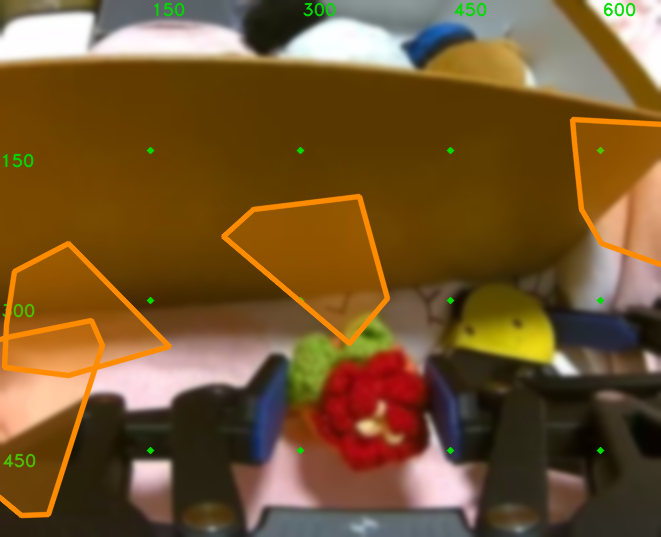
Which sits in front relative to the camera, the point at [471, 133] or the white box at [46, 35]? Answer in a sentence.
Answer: From the camera's viewpoint, the closer of the point at [471, 133] and the white box at [46, 35] is the point at [471, 133].
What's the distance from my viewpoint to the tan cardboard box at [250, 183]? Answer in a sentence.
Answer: The tan cardboard box at [250, 183] lies at roughly 15.0 centimetres from the camera.
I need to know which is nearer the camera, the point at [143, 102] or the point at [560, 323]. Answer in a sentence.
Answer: From the camera's viewpoint, the closer of the point at [143, 102] and the point at [560, 323] is the point at [143, 102].
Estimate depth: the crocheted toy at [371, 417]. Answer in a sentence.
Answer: Measured from the camera, the crocheted toy at [371, 417] is 13.2 centimetres away.
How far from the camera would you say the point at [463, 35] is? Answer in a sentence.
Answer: The distance from the camera to the point at [463, 35] is 26.2 centimetres.
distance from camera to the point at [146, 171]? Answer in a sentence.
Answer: The distance between the lens and the point at [146, 171] is 13.5 centimetres.
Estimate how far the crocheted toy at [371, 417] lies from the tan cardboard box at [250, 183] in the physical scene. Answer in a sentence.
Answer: As the crow flies, the tan cardboard box at [250, 183] to the crocheted toy at [371, 417] is 7.5 centimetres.
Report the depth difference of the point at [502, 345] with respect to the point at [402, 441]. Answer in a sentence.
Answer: The point at [502, 345] is farther from the camera than the point at [402, 441] by 9.9 centimetres.
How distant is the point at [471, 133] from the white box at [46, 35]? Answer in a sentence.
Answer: Going straight from the white box at [46, 35] to the point at [471, 133] covers 22.2 centimetres.
